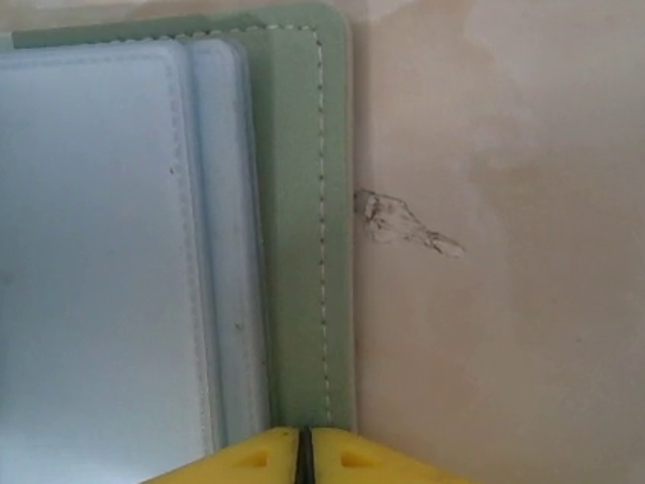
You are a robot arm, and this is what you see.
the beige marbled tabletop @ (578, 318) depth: 7.9 centimetres.
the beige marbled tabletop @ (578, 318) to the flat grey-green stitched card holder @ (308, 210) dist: 3.9 centimetres.
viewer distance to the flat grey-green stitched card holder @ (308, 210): 8.4 centimetres.
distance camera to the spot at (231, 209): 8.1 centimetres.
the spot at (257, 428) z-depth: 9.0 centimetres.
